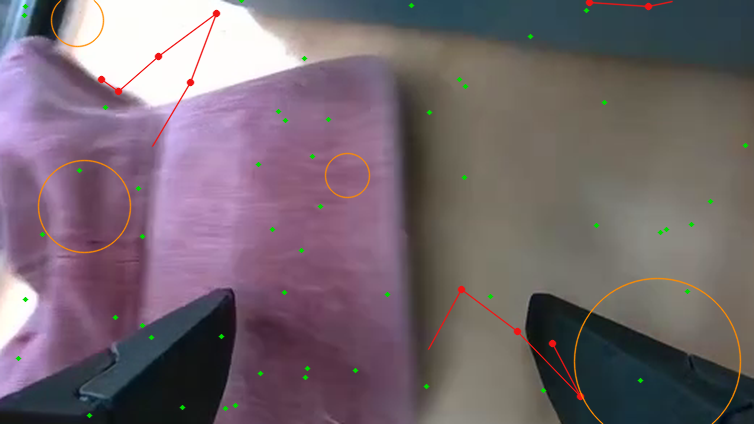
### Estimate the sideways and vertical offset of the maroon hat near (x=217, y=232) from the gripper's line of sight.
left: 0.046 metres, up: 0.013 metres

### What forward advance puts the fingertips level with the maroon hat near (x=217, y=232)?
0.023 metres

